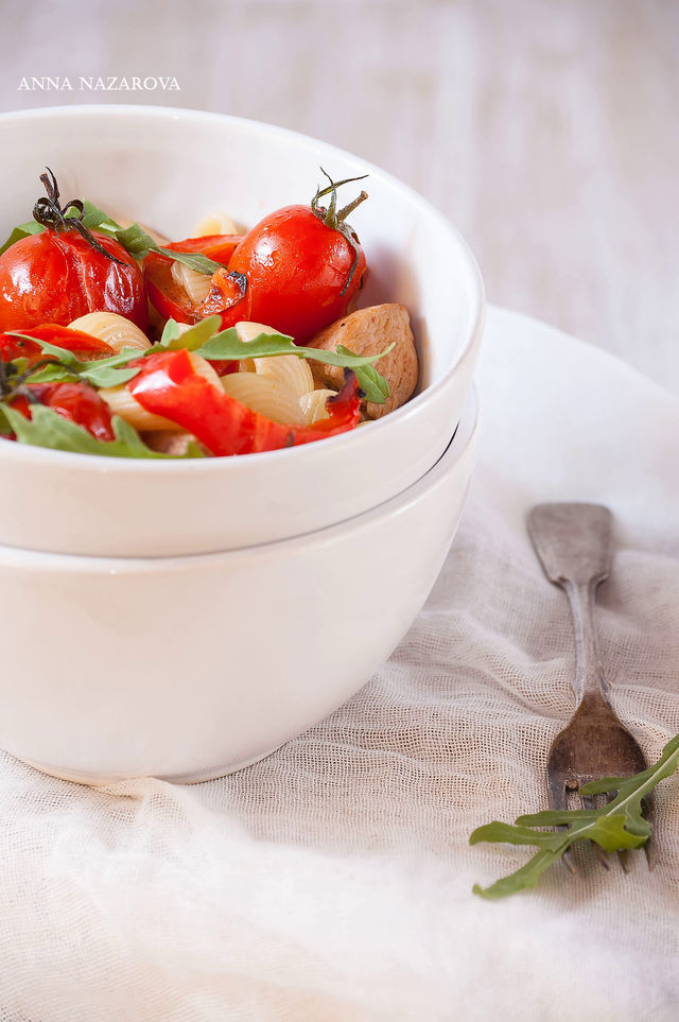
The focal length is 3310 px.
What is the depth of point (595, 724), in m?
0.831
